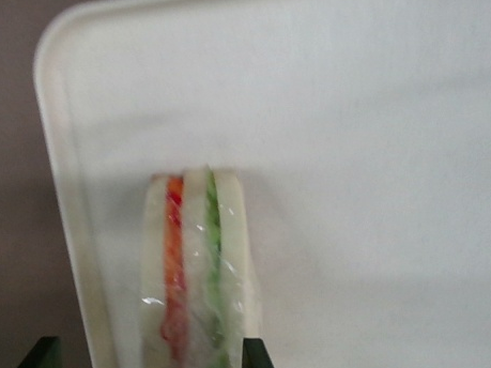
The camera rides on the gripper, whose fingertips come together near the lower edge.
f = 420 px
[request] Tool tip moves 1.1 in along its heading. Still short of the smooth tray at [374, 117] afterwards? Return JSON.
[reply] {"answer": true}
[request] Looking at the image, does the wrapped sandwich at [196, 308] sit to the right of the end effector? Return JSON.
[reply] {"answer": true}
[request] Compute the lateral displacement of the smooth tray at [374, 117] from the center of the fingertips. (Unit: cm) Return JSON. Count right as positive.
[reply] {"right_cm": 10.4}
